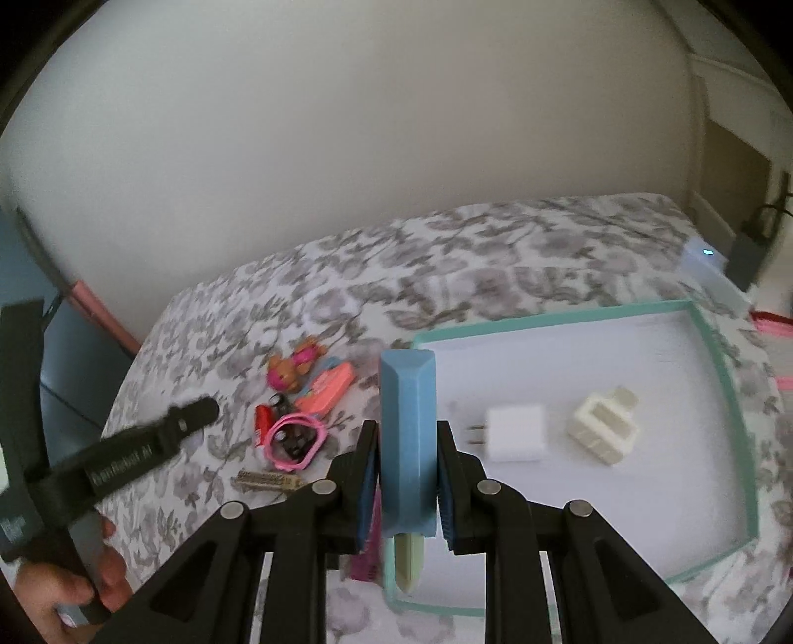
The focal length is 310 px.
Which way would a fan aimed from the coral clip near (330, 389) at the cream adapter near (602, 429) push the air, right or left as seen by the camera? right
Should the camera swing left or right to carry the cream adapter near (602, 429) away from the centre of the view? left
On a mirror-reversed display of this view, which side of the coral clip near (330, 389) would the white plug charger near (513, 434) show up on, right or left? left
